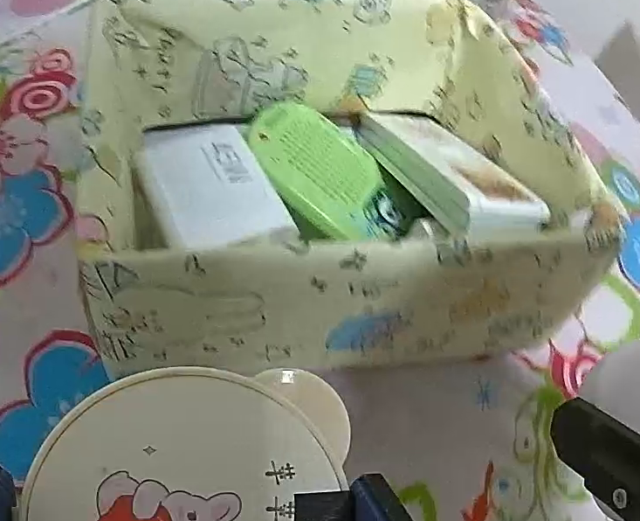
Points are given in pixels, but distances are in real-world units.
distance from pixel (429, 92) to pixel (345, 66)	6 centimeters.
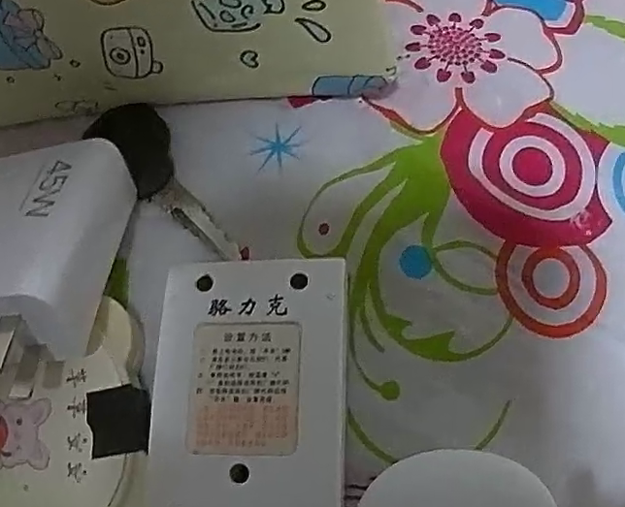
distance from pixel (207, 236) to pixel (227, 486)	7 centimeters.
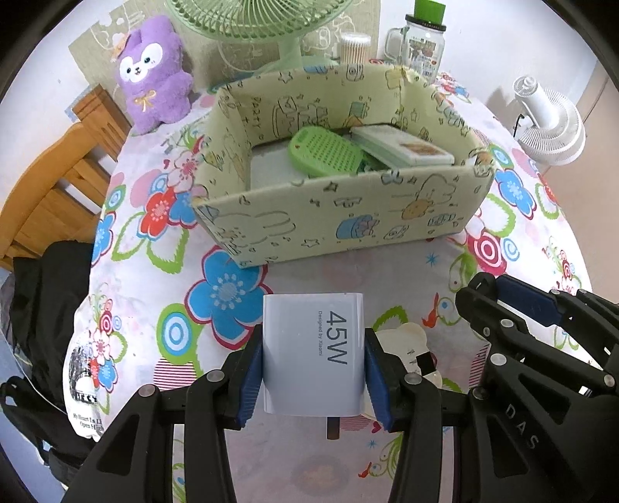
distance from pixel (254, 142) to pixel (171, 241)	14 centimeters.
